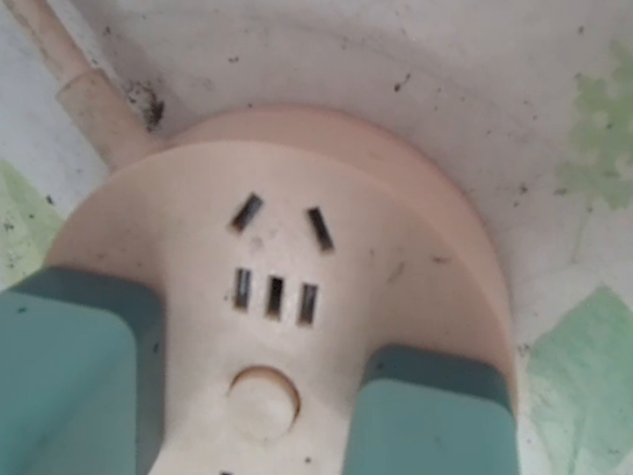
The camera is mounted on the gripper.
Estimate the camera's range to the round power strip. Report lengths in centimeters. Number only.
Answer: 10.7
The round button width in centimeters? Number only.
Answer: 1.4
I want to know how far the round button is from the camera. Report lengths in centimeters. Number only.
Answer: 11.4
